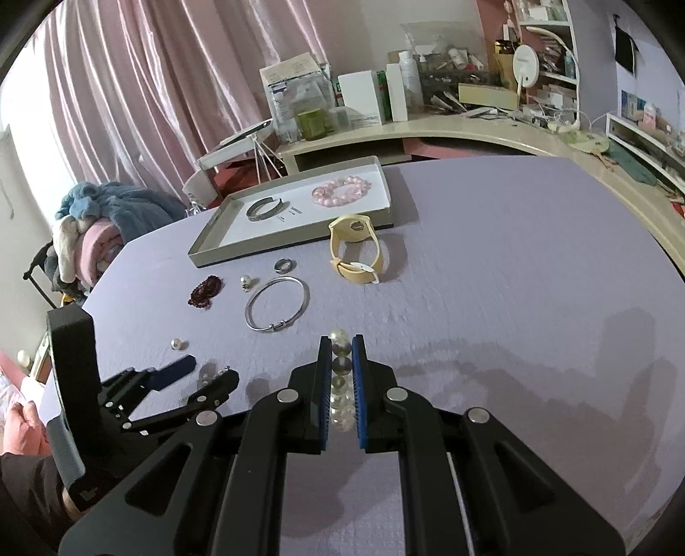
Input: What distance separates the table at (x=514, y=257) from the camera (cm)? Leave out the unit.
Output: 23.0
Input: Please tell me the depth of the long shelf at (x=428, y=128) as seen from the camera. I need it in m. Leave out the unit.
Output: 0.621
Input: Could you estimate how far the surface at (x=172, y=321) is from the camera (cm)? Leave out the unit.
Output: 29.0
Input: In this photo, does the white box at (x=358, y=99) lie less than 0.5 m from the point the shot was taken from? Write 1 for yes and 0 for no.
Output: 0
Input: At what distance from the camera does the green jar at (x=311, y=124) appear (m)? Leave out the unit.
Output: 0.693
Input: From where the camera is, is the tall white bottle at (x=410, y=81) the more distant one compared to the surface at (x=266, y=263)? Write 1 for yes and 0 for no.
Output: 1
